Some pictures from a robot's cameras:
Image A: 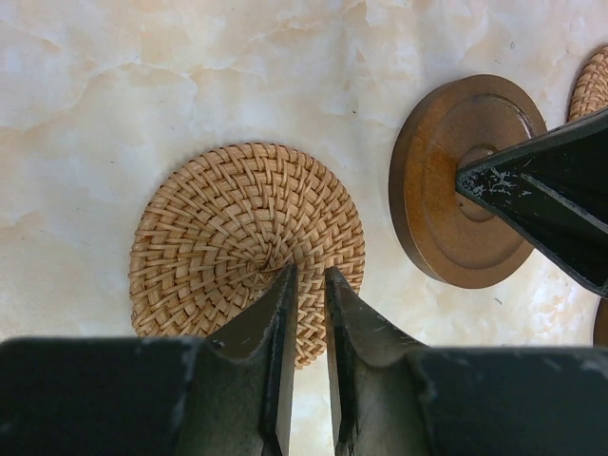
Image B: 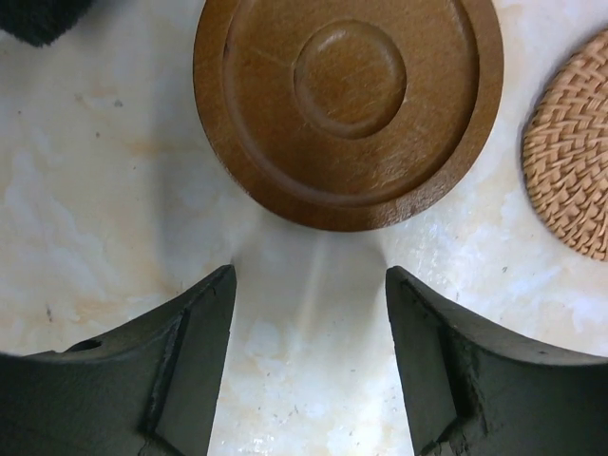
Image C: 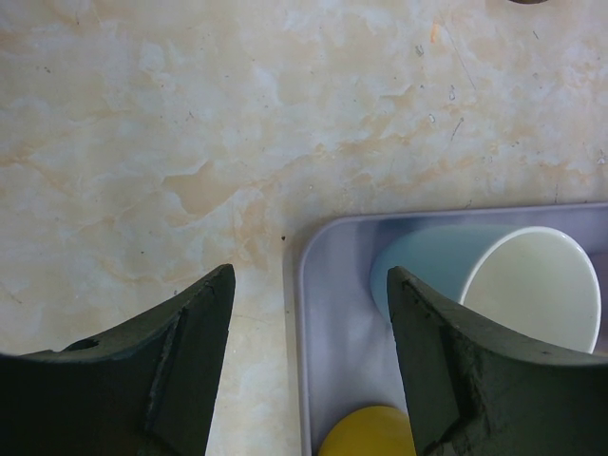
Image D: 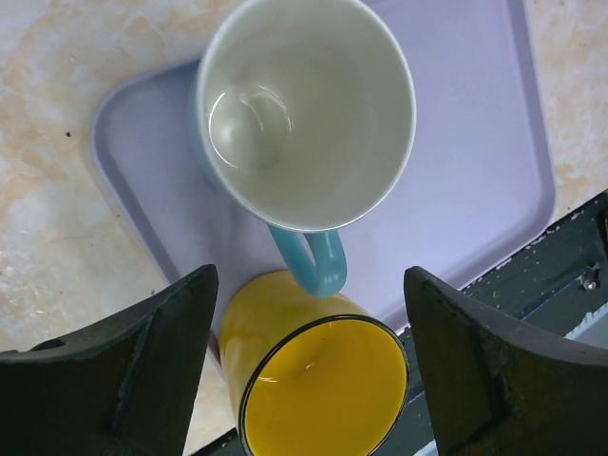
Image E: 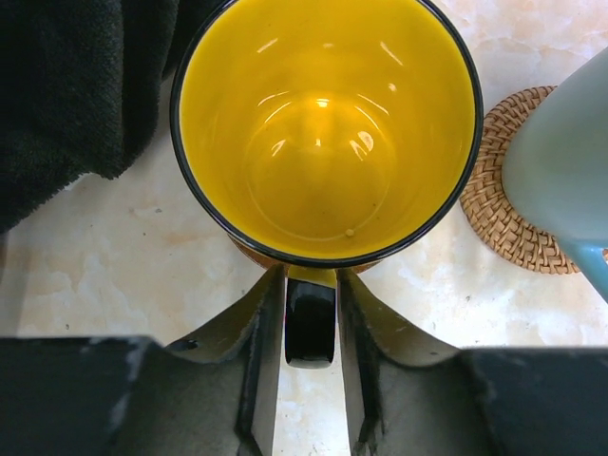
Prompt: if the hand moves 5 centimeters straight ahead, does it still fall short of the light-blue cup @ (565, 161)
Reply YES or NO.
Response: NO.

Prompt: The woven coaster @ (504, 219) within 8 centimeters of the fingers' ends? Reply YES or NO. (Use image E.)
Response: NO.

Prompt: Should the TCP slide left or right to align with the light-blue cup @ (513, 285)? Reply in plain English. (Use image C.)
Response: To grasp the light-blue cup @ (513, 285), the jaws have to slide right.

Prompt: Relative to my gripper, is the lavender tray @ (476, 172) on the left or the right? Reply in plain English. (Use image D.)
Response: In the photo, the lavender tray @ (476, 172) is found to the right of the gripper.

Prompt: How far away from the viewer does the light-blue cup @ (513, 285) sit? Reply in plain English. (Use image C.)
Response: The camera sees the light-blue cup @ (513, 285) at a depth of 20.5 centimeters.

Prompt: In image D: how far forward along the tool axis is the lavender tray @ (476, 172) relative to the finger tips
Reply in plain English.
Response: Only counting the approach direction, the lavender tray @ (476, 172) is forward of the fingertip plane by 14.2 centimeters.

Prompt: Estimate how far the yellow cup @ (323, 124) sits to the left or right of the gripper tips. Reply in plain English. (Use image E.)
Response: The lateral offset of the yellow cup @ (323, 124) from the gripper fingertips is 0.5 centimeters to the right.

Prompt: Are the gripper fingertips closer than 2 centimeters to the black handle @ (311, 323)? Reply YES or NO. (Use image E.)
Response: NO.

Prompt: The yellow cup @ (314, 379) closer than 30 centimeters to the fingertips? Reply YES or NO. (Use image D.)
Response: YES.

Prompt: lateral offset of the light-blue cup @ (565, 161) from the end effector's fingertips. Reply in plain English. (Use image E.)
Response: I need to move sideways to line up with the light-blue cup @ (565, 161), and the move is 9.3 centimeters to the right.

